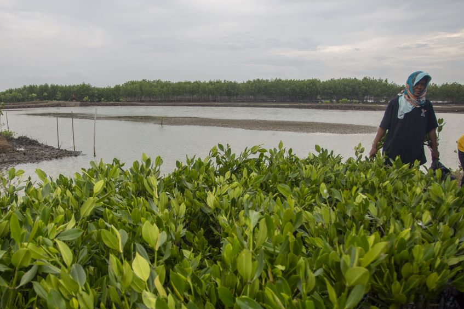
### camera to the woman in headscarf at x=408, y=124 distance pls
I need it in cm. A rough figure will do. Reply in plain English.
In camera coordinates, the woman in headscarf at x=408, y=124 has a depth of 340 centimeters.

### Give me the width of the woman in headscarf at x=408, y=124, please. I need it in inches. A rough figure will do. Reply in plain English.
Measured across, the woman in headscarf at x=408, y=124 comes to 18 inches.

